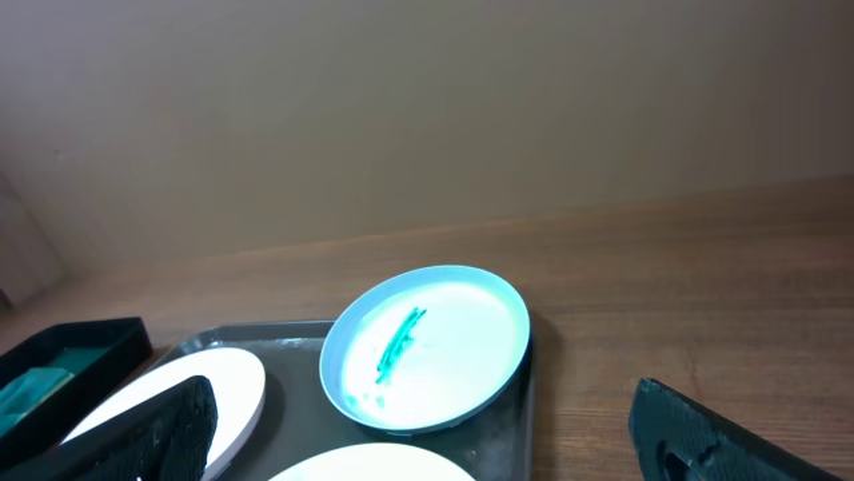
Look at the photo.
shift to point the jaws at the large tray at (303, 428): 9.8 cm to the left, 21.3 cm down.
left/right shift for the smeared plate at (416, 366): 0.7 cm to the left.
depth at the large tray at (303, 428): 34.9 cm.
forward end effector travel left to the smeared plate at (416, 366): 21.7 cm.
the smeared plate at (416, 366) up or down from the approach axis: Down.
